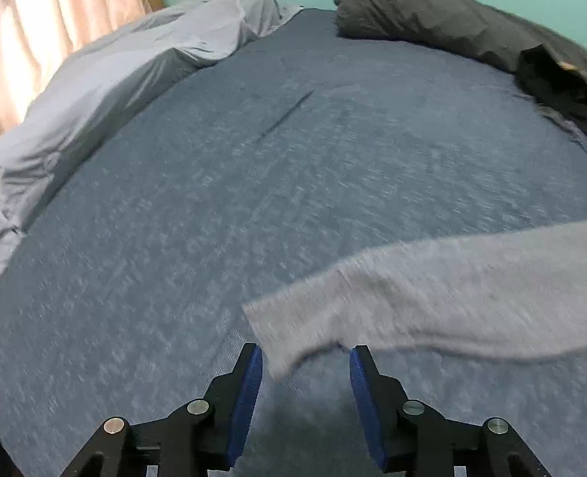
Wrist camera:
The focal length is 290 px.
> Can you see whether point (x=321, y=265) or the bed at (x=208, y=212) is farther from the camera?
The bed at (x=208, y=212)
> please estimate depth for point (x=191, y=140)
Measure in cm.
~39.8 centimeters
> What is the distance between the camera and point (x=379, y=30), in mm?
~630 millimeters
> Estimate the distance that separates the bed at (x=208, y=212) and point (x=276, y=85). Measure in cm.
~33.2 centimeters
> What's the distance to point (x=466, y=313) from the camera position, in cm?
~19.4 centimeters
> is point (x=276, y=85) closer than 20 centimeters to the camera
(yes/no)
No
